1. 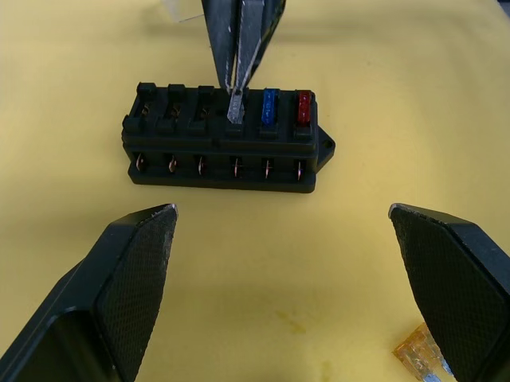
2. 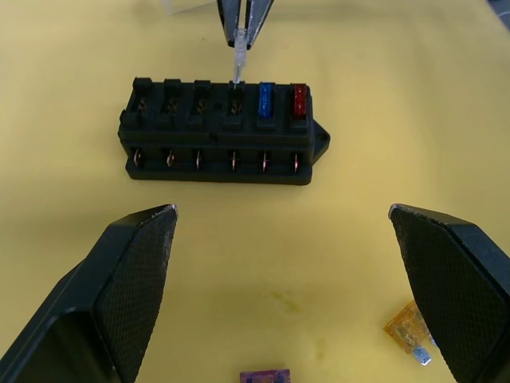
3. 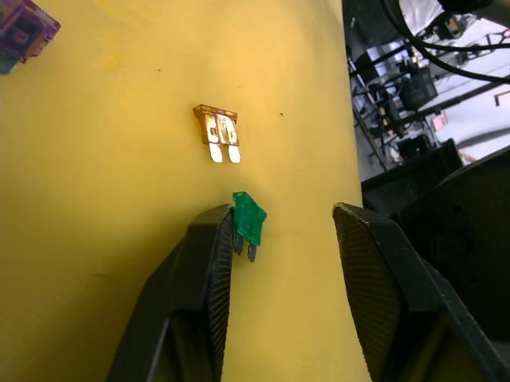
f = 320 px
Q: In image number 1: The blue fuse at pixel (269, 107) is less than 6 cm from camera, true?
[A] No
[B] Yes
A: [A]
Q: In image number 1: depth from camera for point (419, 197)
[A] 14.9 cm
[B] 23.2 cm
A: [A]
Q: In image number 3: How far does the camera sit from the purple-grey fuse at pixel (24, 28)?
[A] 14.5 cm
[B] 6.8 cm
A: [B]
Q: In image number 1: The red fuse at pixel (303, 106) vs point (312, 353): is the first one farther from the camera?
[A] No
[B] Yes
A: [B]
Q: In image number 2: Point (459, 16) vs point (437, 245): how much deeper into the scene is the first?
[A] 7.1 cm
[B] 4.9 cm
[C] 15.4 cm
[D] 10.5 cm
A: [C]
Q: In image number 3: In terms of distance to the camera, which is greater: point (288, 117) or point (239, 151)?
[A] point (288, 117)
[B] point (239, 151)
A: [A]
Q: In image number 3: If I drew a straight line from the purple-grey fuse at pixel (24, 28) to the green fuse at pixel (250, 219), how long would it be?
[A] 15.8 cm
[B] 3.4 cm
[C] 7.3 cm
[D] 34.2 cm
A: [C]
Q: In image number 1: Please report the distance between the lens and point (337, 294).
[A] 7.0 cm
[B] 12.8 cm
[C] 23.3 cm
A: [B]
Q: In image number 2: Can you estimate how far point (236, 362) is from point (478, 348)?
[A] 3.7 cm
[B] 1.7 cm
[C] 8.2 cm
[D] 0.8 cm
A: [C]
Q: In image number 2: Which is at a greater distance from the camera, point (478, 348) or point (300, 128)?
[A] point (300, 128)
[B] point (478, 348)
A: [A]
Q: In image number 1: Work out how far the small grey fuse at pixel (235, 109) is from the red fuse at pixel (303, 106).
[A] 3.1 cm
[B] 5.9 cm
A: [A]
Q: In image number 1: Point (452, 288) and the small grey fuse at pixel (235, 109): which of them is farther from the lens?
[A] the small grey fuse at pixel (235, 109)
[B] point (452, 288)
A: [A]
